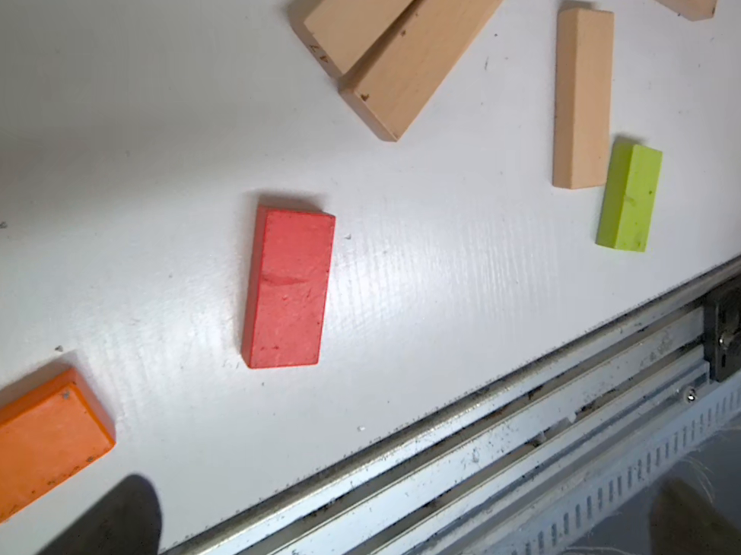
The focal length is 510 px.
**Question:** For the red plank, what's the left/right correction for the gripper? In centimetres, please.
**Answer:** 4.6 to the left

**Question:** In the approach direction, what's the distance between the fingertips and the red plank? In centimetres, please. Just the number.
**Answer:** 10.6

